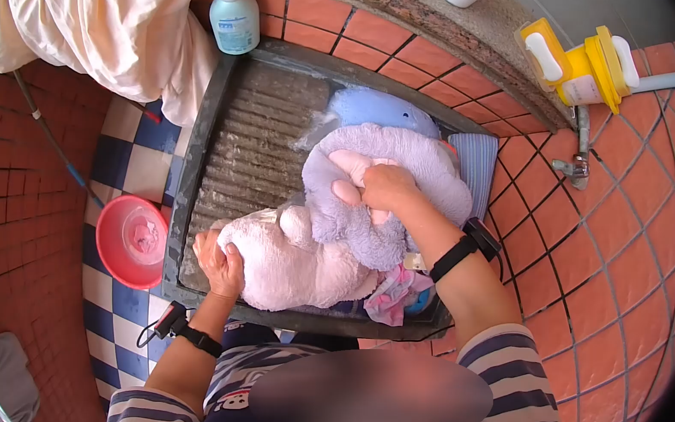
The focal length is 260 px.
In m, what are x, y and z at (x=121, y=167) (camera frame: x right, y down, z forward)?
(-1.025, -0.189, 0.934)

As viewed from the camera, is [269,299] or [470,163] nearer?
[269,299]

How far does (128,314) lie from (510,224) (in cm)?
170.3

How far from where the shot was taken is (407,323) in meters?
0.60

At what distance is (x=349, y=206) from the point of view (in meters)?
0.42

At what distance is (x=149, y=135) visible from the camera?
0.99 m

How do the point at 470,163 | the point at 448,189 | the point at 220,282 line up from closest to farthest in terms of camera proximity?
the point at 220,282, the point at 448,189, the point at 470,163

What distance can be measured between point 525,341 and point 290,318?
0.43m

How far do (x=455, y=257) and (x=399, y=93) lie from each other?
367mm

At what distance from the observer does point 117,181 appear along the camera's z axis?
919 mm

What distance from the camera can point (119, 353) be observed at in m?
0.98

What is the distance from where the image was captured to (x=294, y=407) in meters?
0.23

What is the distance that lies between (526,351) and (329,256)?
333 mm

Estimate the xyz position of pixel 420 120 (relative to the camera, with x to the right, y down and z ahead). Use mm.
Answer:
(176, -184, 503)

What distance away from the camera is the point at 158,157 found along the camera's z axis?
3.462ft

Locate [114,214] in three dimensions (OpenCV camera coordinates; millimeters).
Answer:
(-963, 37, 843)

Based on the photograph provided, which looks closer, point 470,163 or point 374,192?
point 374,192

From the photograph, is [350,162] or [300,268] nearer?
[300,268]

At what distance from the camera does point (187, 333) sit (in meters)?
0.33

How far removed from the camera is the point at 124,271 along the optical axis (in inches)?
36.93

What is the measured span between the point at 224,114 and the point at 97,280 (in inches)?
50.46

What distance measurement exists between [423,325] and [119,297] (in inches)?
56.09

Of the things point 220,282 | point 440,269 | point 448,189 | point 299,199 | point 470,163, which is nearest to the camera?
point 440,269
